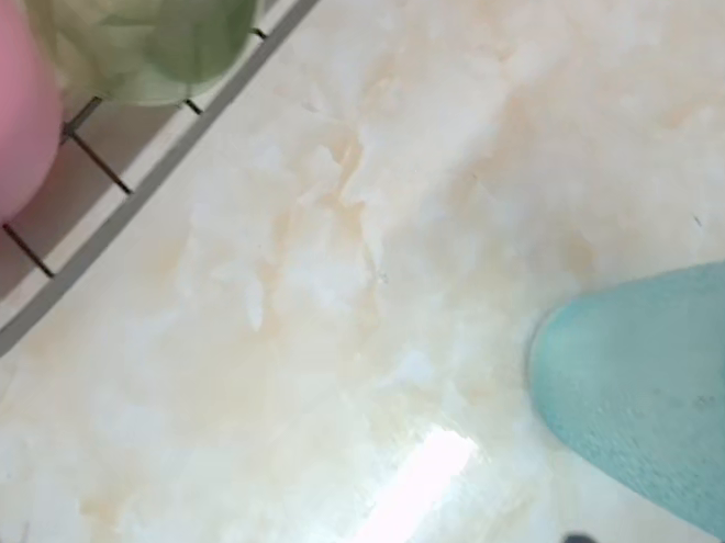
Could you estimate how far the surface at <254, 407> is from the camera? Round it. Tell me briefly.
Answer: Approximately 0.27 m.
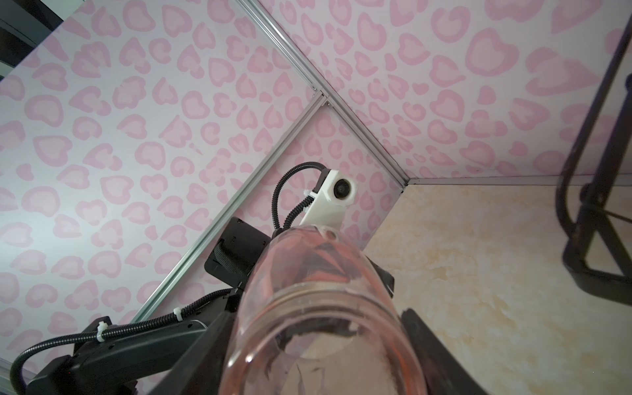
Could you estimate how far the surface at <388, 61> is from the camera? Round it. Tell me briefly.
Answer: Approximately 0.48 m.
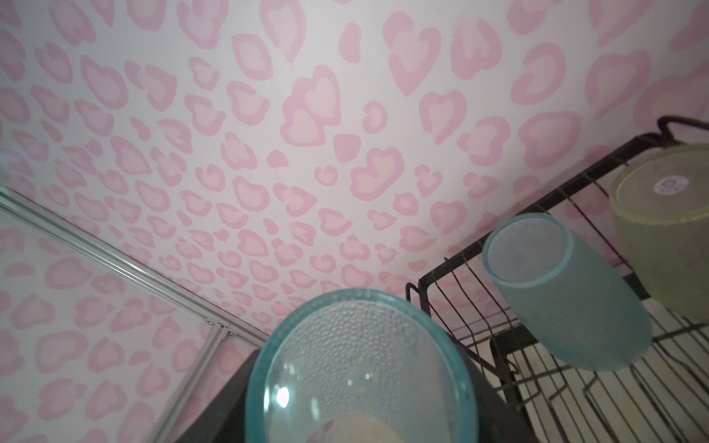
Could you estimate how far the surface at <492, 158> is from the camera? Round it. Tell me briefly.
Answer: Approximately 0.35 m.
